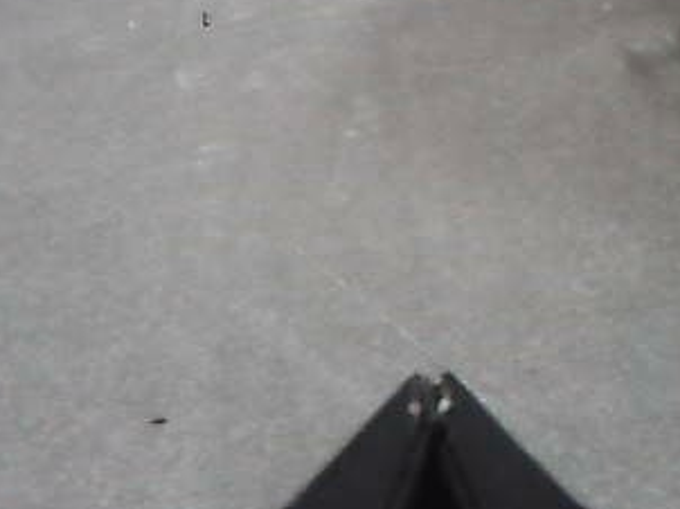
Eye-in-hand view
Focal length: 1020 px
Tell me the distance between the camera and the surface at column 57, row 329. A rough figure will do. The distance from the camera to the surface at column 57, row 329 is 31 centimetres.
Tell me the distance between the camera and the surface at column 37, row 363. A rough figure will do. The distance from the camera to the surface at column 37, row 363 is 30 centimetres.
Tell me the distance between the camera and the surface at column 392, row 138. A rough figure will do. The distance from the camera to the surface at column 392, row 138 is 37 centimetres.
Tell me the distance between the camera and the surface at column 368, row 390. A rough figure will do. The distance from the camera to the surface at column 368, row 390 is 28 centimetres.
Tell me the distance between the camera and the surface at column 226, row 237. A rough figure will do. The distance from the camera to the surface at column 226, row 237 is 34 centimetres.
